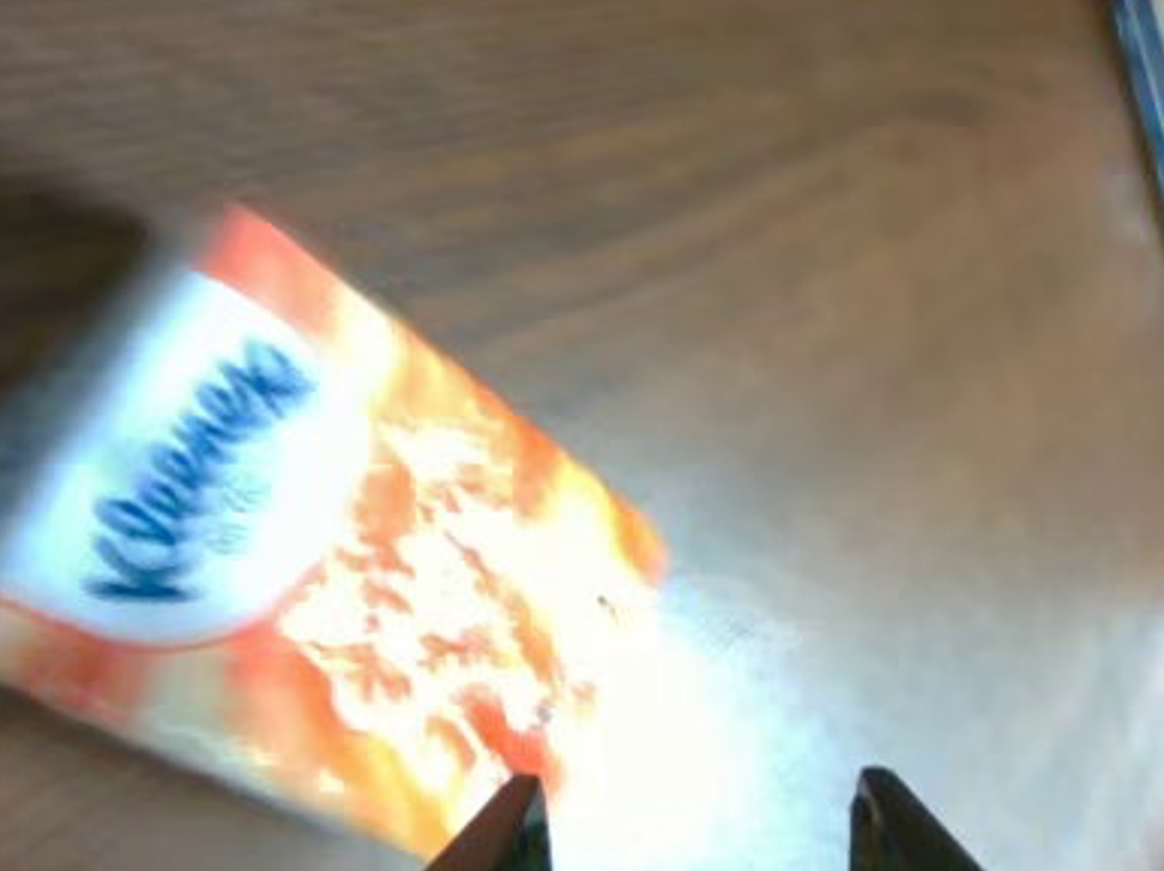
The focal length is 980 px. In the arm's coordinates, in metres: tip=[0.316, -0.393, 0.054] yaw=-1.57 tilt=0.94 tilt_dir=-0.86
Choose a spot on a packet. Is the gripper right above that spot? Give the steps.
Packet: pixel (260, 547)
Where the gripper would land: (476, 766)
Offset right in the image ~ -0.029 m
Offset up in the image ~ 0.026 m
Image right, in the arm's axes = (cos(yaw), sin(yaw)) = (cos(-1.57), sin(-1.57)) = (0.001, -1.000)
Image up, in the arm's axes = (-sin(yaw), cos(yaw)) = (1.000, 0.001)
Move = offset right * image right + offset up * image up = -0.029 * (0.001, -1.000) + 0.026 * (1.000, 0.001) = (0.026, 0.029) m
Goal = tip + move = (0.316, -0.393) + (0.026, 0.029) = (0.342, -0.364) m
Distance to move = sqrt(0.026**2 + 0.029**2) = 0.039 m
Lined up (within 0.02 m)? 0.039 >= 0.02, so no
